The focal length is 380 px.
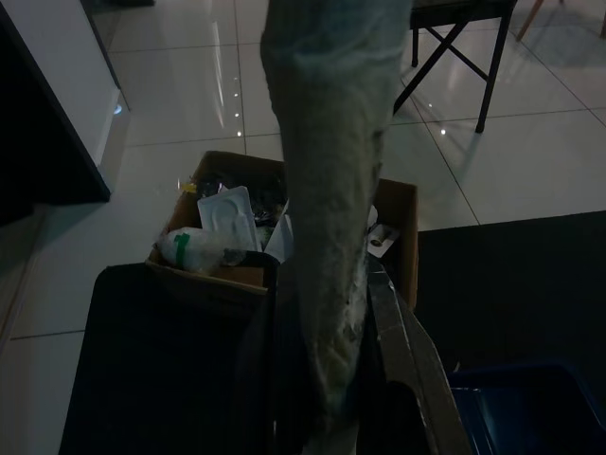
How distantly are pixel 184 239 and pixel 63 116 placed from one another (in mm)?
443

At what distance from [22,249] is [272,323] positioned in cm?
96.0

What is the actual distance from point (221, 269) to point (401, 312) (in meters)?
0.517

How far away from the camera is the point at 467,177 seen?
0.909 metres

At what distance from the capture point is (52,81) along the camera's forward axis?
0.742 metres

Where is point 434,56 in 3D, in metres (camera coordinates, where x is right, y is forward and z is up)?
(0.287, 0.793, 0.372)

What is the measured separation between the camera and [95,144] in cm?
85.3

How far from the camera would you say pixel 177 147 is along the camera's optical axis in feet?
3.145

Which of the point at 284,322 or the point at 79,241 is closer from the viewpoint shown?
the point at 284,322

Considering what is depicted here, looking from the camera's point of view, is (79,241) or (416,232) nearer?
(416,232)

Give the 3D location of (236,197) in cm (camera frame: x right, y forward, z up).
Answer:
(-10.3, 62.4, 5.6)

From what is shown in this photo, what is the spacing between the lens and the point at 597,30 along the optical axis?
50.10 inches

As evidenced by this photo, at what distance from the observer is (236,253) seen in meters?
0.573

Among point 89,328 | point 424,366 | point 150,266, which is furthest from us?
point 89,328

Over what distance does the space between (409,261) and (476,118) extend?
2.171 ft

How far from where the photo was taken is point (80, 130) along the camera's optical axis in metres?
0.805

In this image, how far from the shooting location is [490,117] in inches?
40.41

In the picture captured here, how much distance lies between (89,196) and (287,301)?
3.051 ft

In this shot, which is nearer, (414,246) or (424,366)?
(424,366)

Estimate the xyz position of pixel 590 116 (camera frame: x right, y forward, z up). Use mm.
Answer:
(801, 1021, 318)

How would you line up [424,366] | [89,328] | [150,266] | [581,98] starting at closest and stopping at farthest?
[424,366], [150,266], [89,328], [581,98]

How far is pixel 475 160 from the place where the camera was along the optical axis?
0.939 metres

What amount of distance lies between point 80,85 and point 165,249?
1.757ft
